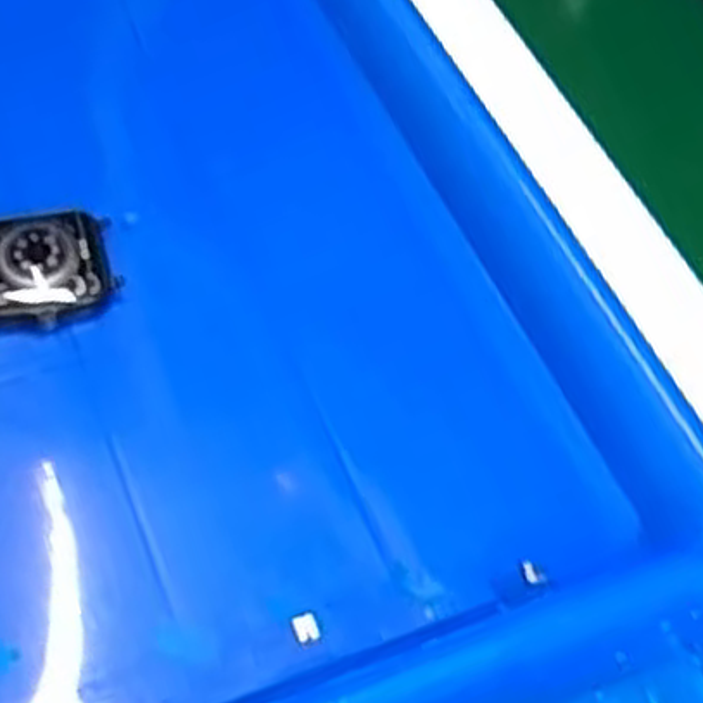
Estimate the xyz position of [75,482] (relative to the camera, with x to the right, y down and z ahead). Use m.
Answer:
(-0.077, 0.036, 0.329)

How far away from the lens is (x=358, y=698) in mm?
292

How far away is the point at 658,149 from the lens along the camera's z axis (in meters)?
1.175

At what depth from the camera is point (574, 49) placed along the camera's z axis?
107.1 cm

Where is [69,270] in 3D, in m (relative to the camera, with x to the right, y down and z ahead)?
(-0.085, -0.024, 0.349)

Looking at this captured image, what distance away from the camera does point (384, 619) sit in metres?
0.329

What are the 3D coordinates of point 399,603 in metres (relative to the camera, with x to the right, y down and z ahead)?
(0.011, 0.065, 0.333)

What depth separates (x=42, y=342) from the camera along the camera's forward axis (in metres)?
0.349

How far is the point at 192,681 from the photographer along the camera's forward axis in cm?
31.0

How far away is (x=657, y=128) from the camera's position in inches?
45.39

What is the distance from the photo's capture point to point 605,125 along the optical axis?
3.771 ft

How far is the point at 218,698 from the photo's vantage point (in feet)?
1.011

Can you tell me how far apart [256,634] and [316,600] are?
0.019 meters
